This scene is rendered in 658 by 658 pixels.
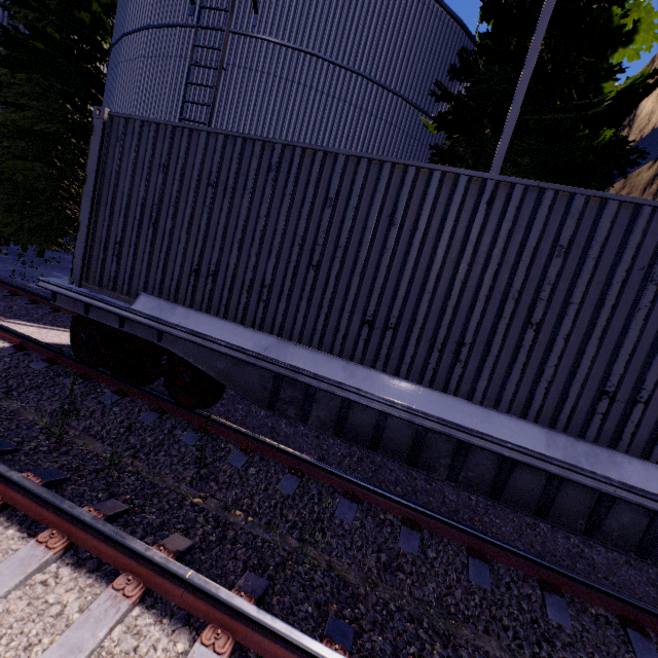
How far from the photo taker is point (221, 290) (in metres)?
4.49

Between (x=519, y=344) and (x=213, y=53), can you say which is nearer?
(x=519, y=344)

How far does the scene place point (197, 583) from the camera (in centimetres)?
239

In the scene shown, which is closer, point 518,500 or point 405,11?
point 518,500

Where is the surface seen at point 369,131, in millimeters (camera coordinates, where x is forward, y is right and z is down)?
(10602, 1309, -6378)

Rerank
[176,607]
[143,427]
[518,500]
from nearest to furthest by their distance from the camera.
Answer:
[176,607] → [518,500] → [143,427]

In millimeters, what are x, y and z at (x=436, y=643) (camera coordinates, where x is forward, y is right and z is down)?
(2801, 915, 2674)

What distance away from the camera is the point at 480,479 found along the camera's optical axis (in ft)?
11.9

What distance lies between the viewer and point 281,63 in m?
9.78

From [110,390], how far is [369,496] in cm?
429

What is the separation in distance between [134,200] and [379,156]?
358 cm

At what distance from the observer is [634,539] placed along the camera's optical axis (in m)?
3.25

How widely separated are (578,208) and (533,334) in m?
1.31

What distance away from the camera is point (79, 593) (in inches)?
93.7

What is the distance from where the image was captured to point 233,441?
15.6ft

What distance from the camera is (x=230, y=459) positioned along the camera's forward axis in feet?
14.4

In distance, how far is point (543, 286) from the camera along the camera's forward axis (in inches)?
133

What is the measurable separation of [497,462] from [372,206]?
3162 millimetres

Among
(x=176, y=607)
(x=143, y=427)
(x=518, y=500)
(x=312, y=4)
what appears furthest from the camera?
(x=312, y=4)

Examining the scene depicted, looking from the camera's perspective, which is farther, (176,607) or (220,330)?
(220,330)

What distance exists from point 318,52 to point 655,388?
1152cm

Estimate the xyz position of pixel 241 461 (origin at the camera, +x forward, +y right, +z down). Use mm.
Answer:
(4375, -1169, 1757)

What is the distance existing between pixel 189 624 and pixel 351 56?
13.0 metres
